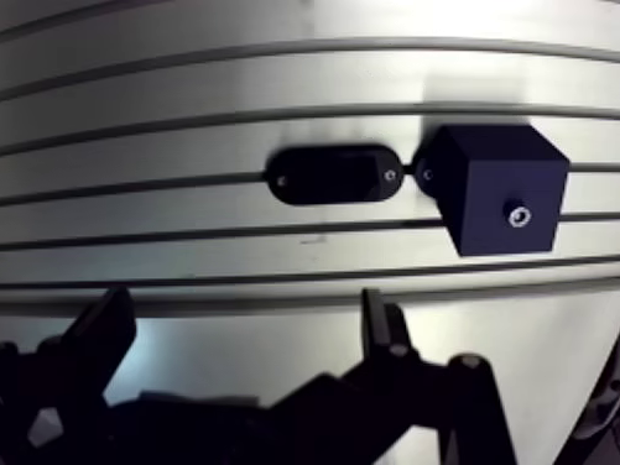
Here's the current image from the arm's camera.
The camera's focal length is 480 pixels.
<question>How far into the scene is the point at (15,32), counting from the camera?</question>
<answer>The point at (15,32) sits about 30.7 centimetres away.</answer>
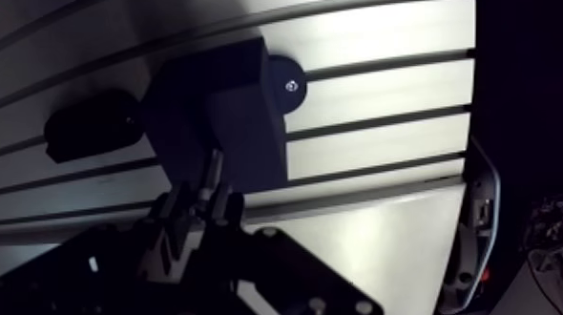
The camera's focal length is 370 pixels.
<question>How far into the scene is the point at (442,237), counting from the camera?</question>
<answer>The point at (442,237) sits about 36.1 centimetres away.</answer>
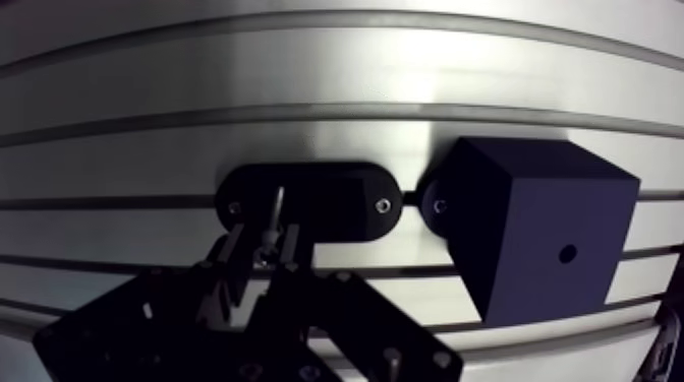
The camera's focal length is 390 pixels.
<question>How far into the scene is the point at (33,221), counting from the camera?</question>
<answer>The point at (33,221) sits about 22.7 centimetres away.</answer>
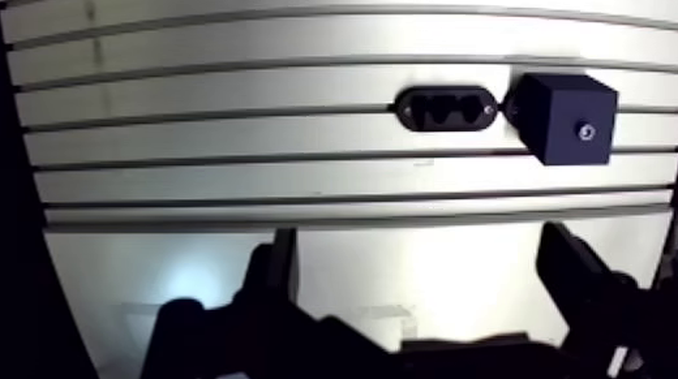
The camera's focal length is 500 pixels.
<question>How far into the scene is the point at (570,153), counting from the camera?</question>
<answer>The point at (570,153) sits about 44.1 centimetres away.</answer>
